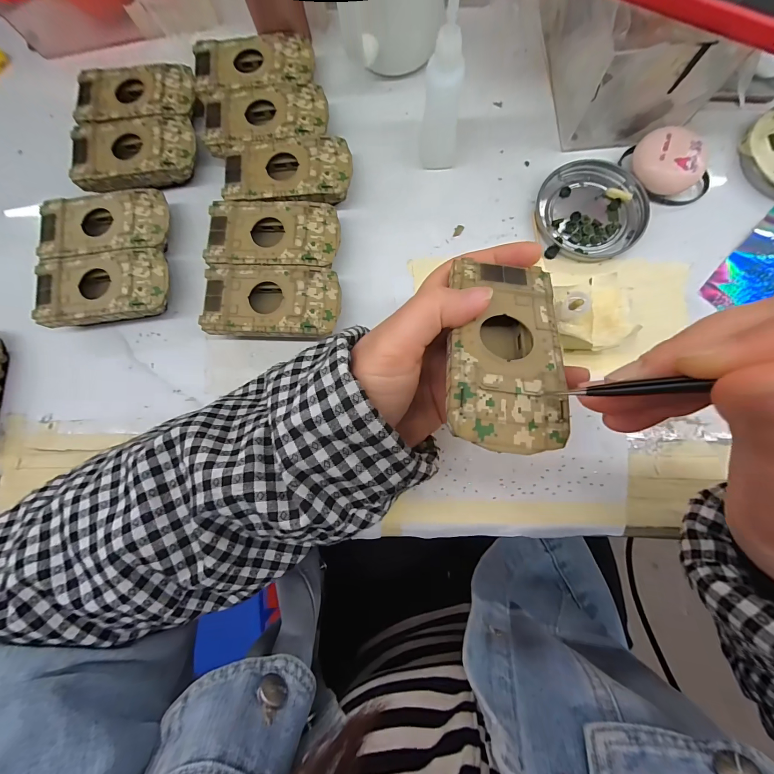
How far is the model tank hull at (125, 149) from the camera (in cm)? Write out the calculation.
Opposite edges: (71, 157), (197, 150)
True span ≈ 10.1 cm
Span in the image = √((197 - 71)² + (157 - 150)²) = 126 px
Focal length ≈ 340 px
Distance from the camera = focal length · true span / span in the image = 340 · 10.1 / 126 = 27.3 cm
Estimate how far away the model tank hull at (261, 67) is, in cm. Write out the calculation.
Opposite edges: (194, 68), (314, 56)
True span ≈ 10.1 cm
Span in the image = √((314 - 194)² + (68 - 56)²) = 121 px
Distance from the camera = focal length · true span / span in the image = 340 · 10.1 / 121 = 28.4 cm
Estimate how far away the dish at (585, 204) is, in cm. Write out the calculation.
Opposite edges: (534, 212), (649, 211)
True span ≈ 8.8 cm
Span in the image = √((649 - 534)² + (212 - 211)²) = 115 px
Distance from the camera = focal length · true span / span in the image = 340 · 8.8 / 115 = 26.0 cm
